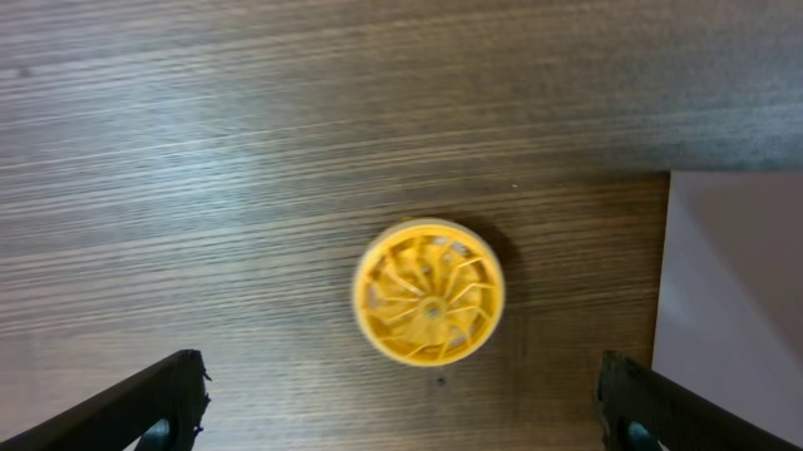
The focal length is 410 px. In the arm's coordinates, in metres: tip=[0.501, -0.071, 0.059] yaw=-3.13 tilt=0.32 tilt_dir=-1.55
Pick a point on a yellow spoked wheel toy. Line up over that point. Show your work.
Yellow spoked wheel toy: pixel (428, 288)
Where the gripper would land: (399, 307)
Gap right in the image ≈ 0.009 m
Gap up in the image ≈ 0.007 m
Image right, in the arm's axes = (cos(yaw), sin(yaw)) = (cos(-3.13), sin(-3.13)) = (-1.000, -0.012)
Image up, in the arm's axes = (-sin(yaw), cos(yaw)) = (0.012, -1.000)
Move = gap right × image right + gap up × image up = 0.009 × (-1.000, -0.012) + 0.007 × (0.012, -1.000) = (-0.009, -0.007) m
Goal = tip + move = (0.501, -0.071) + (-0.009, -0.007) = (0.492, -0.078) m
Distance to move = √((-0.009)² + (-0.007)²) = 0.011 m
Lined up before moving (within 0.02 m)? 0.011 < 0.02, so yes
